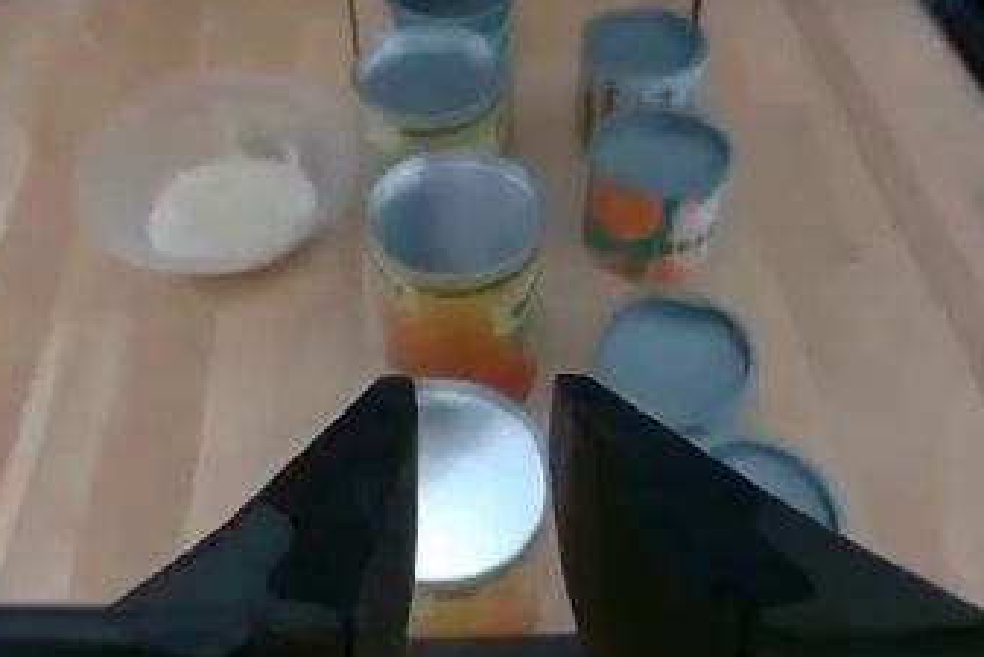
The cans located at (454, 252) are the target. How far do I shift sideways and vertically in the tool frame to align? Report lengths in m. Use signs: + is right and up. 0.012, -0.064
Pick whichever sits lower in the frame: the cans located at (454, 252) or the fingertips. The fingertips
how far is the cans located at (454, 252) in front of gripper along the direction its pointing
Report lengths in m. 0.226
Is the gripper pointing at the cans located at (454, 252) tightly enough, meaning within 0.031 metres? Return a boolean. False
